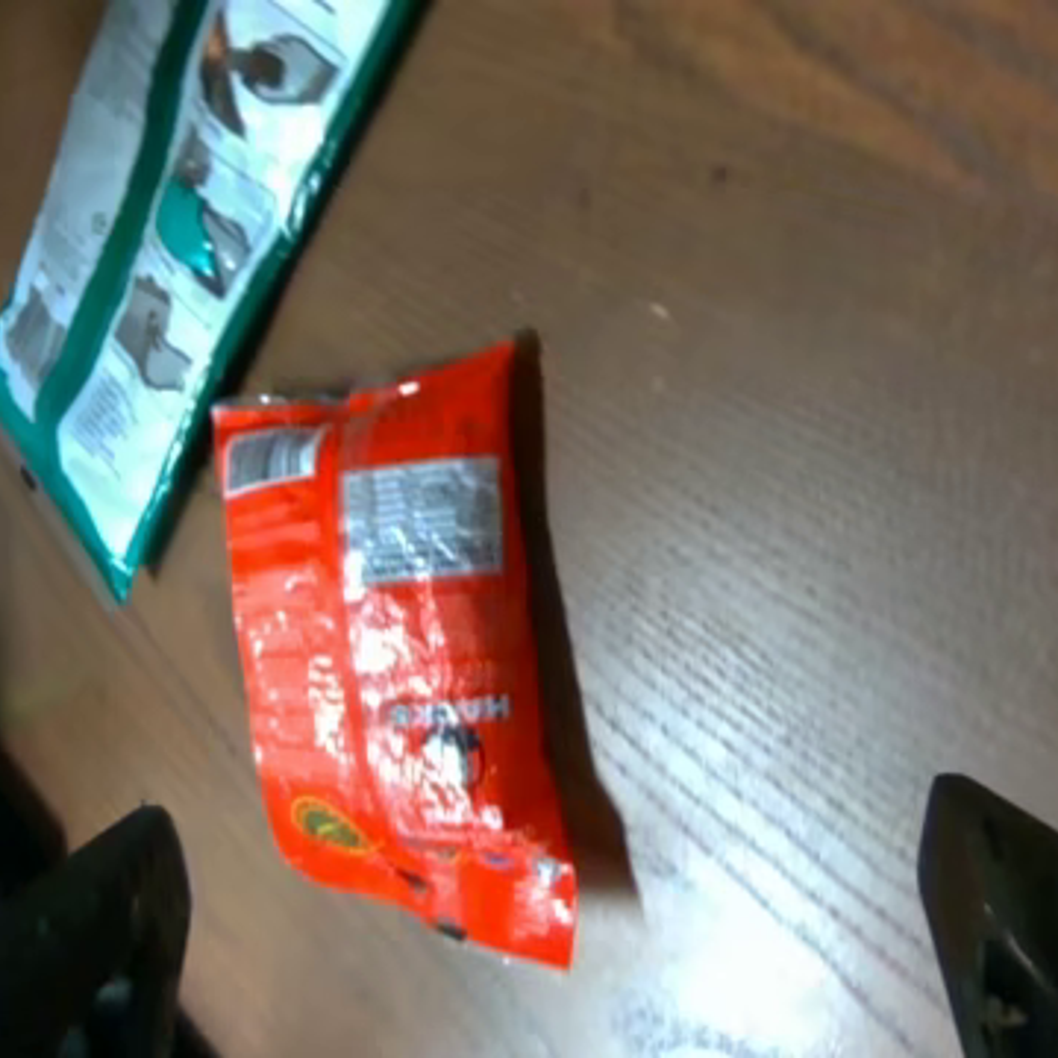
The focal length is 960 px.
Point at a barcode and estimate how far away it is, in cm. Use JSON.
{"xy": [274, 454], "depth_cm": 27.9}
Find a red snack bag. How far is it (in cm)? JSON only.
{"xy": [371, 483], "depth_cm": 25.9}
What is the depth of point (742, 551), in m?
0.235
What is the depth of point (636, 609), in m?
0.252
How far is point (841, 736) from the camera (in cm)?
22.5
